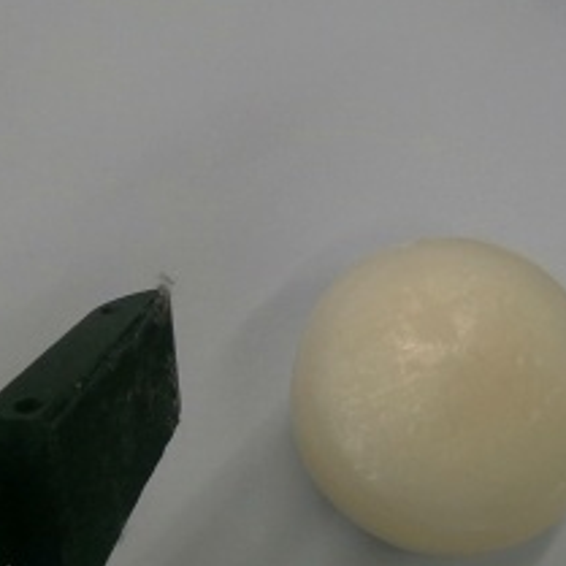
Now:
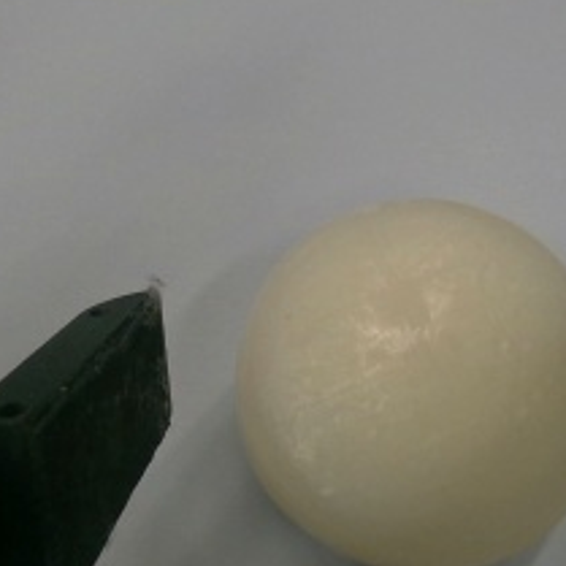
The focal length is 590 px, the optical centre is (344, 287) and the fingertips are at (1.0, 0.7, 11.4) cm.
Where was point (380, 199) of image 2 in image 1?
[408, 236]
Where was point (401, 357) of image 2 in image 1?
[434, 367]
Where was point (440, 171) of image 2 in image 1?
[460, 213]
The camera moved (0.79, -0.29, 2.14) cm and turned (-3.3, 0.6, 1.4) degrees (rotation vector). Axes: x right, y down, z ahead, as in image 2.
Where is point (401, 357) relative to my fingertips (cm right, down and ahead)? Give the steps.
Same point in image 1: (434, 367)
Lens distortion: small
With the camera's turn undone = (434, 367) rotated by (3.3, -0.6, -1.4) degrees = (429, 330)
Disparity in x = 429 - 401 = 28 px
Pixels from centre = 429 - 344 = 85 px
Depth = (focal length * move right - pixels from centre * move ahead) / disparity = (590 * 0.79 - 85 * 2.14) / 28 = (466.1 - 181.9) / 28 = 284.2 / 28 = 10.2 cm
Right of the camera = (x - centre x) * depth / focal length = (401 - 344) * 10.2 / 590 = 1.0 cm
Down from the camera = (y - centre y) * depth / focal length = (357 - 287) * 10.2 / 590 = 1.2 cm
From the fingertips = (right, down, depth) - fingertips = (1.0, 1.2, 10.2) - (1.0, 0.7, 11.4) = (0.0, 0.5, -1.2) cm
Between the fingers? yes
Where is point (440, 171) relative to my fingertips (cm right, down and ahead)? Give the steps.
Same point in image 1: (460, 213)
Lens distortion: small, but there's too little parallax to triangulate reliably
Estimated depth: about 15.9 cm
Right of the camera = (x - centre x) * depth / focal length = (440 - 344) * 15.9 / 590 = 2.6 cm
Down from the camera = (y - centre y) * depth / focal length = (171 - 287) * 15.9 / 590 = -3.1 cm
From the fingertips = (right, down, depth) - fingertips = (2.6, -3.1, 15.9) - (1.0, 0.7, 11.4) = (1.6, -3.8, 4.5) cm
Between the fingers? no
